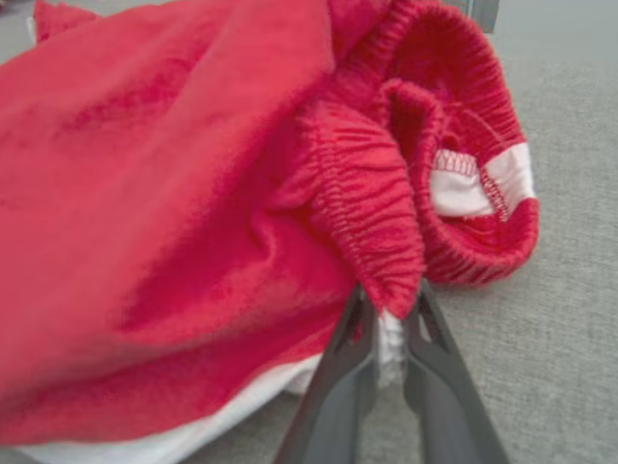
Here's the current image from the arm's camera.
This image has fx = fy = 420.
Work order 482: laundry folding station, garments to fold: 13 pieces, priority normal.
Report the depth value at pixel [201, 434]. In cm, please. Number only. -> 10.5
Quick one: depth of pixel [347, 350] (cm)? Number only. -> 8.0
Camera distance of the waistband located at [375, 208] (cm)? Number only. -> 9.4
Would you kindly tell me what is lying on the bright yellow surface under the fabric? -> The surface is actually grey rather than yellow, and a red garment with white parts is lying on it.
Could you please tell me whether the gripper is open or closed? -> Nearly closed, pinching fabric
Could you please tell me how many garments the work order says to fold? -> 13 pieces
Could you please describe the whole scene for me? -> A red garment with white parts and a gathered, elastic-looking band lies bunched up on a grey, textured surface. Two dark gripper fingers reach in from the bottom and pinch the edge of the band.
